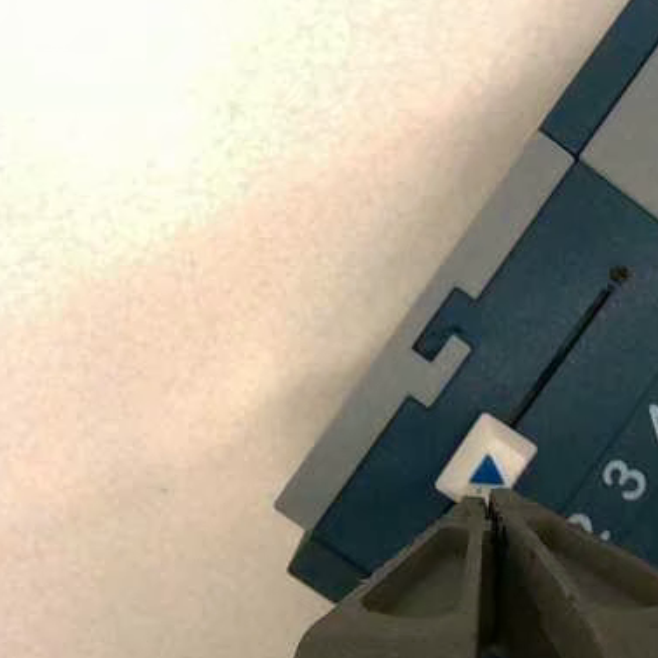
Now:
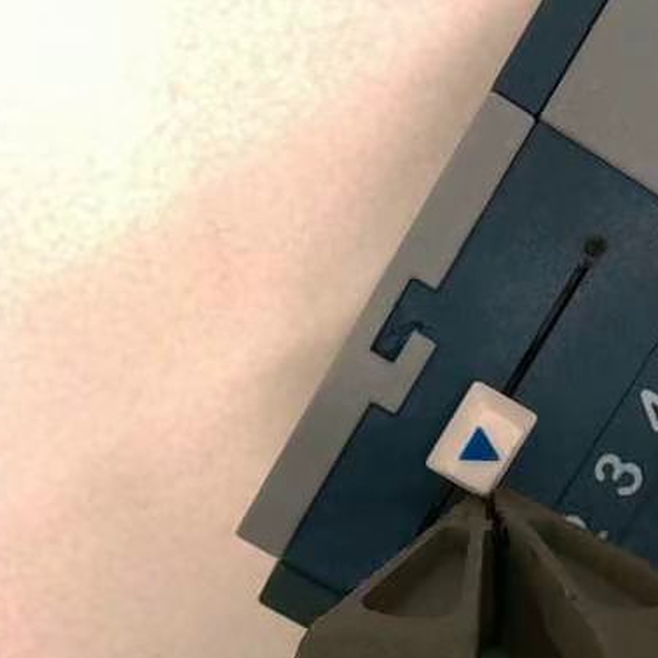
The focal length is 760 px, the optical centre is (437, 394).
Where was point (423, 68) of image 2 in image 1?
[463, 110]
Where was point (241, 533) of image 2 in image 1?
[279, 505]
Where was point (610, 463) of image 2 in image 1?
[617, 469]
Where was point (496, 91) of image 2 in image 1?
[542, 131]
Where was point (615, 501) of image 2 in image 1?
[620, 504]
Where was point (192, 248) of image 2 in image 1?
[235, 254]
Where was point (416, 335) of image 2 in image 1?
[454, 339]
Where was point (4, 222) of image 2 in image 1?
[62, 215]
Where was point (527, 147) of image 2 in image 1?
[566, 182]
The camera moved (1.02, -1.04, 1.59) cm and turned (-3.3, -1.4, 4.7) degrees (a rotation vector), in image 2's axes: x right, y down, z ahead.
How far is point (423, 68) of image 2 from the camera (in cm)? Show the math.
In image 1: (463, 110)
Lens distortion: small
With the camera's turn undone = (463, 110) rotated by (3.3, 1.4, -4.7) degrees = (457, 57)
Disparity in x = 457 − 423 = 34 px
Pixels from centre = 457 − 437 = 20 px
Depth = (focal length × move right − pixels from centre × move ahead) ÷ disparity = (760 × 1.02 − 20 × 1.59) ÷ 34 = (775.2 − 31.8) ÷ 34 = 743.4 ÷ 34 = 21.9 cm
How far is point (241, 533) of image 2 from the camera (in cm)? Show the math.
In image 1: (279, 505)
Lens distortion: small
With the camera's turn undone = (279, 505) rotated by (3.3, 1.4, -4.7) degrees = (307, 472)
Disparity in x = 307 − 241 = 66 px
Pixels from centre = 307 − 437 = -130 px
Depth = (focal length × move right − pixels from centre × move ahead) ÷ disparity = (760 × 1.02 − (-130) × 1.59) ÷ 66 = (775.2 − (-206.7)) ÷ 66 = 981.9 ÷ 66 = 14.9 cm
